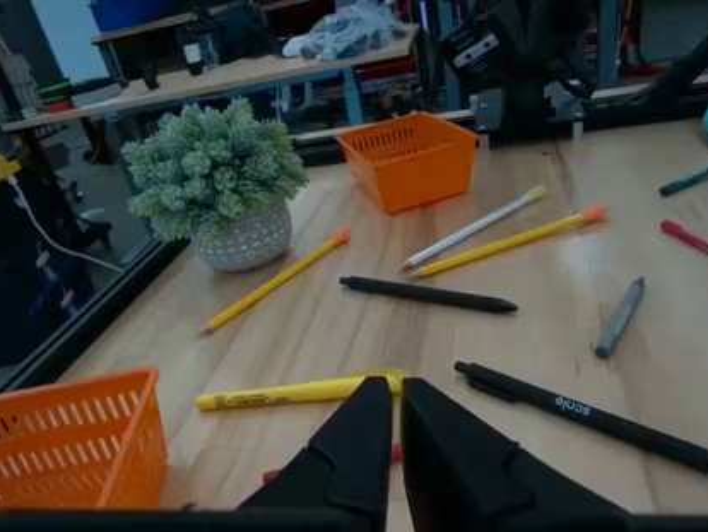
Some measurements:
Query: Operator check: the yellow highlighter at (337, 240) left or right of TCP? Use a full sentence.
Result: Horizontally, the yellow highlighter at (337, 240) is offset from the gripper to the left.
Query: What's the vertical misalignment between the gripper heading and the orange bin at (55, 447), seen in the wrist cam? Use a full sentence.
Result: In the eye-in-hand camera, the up/down gap between the gripper's aim and the orange bin at (55, 447) is 12 centimetres down.
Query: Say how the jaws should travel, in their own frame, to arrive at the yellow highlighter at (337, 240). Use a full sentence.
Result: Move the gripper 3 centimetres left, 6 centimetres down and 41 centimetres forward.
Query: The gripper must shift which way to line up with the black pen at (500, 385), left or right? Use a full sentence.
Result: The lateral correction needed for the black pen at (500, 385) is to the right.
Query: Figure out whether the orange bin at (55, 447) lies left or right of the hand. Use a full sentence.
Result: From the hand's current position, the orange bin at (55, 447) is to the left.
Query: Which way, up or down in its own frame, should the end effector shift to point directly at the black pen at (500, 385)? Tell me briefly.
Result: Move down.
